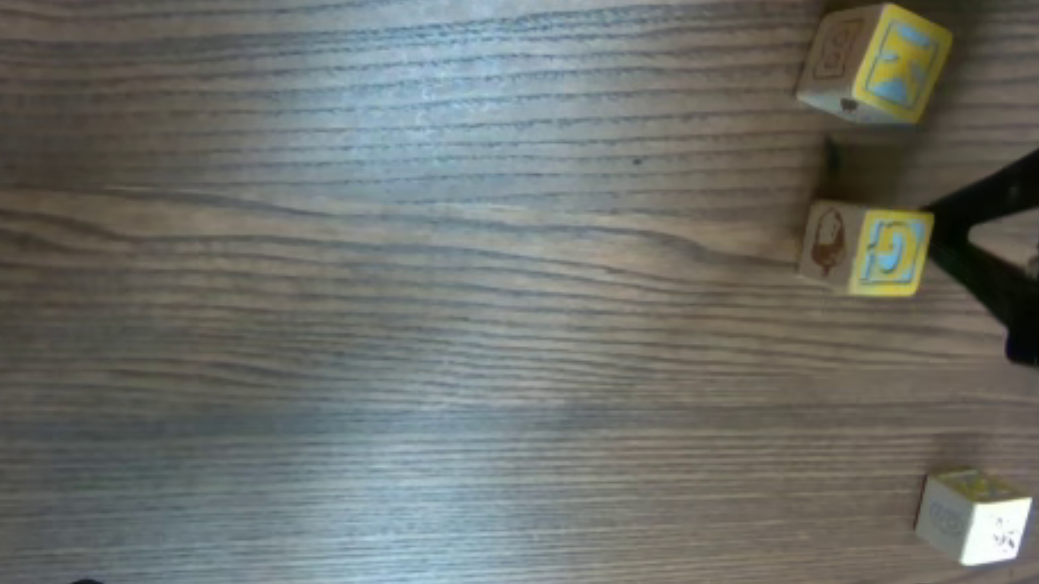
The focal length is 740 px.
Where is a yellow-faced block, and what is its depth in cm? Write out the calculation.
Position in the image: (864, 247)
Endpoints: (858, 295), (869, 209)
Apparent size = sqrt((869 - 858)^2 + (295 - 209)^2) = 87 px
Physical size: about 3.0 cm
Distance = focal length * physical size / apparent size = 740 * 3.0 / 87 = 25.5 cm
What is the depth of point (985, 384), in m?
0.332
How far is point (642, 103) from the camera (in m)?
0.252
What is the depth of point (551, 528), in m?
0.297
